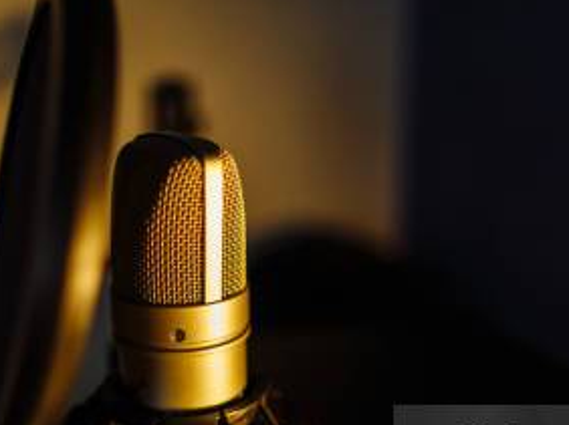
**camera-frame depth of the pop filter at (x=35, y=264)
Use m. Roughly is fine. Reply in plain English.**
Close to 0.24 metres.

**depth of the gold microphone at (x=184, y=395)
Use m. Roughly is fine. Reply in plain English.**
Close to 0.34 metres.

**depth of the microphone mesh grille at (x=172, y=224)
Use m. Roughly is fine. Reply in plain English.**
Close to 0.32 metres.

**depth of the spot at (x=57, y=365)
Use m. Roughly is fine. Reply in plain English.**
Close to 0.25 metres.

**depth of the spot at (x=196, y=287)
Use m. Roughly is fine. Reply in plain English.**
Close to 0.33 metres.

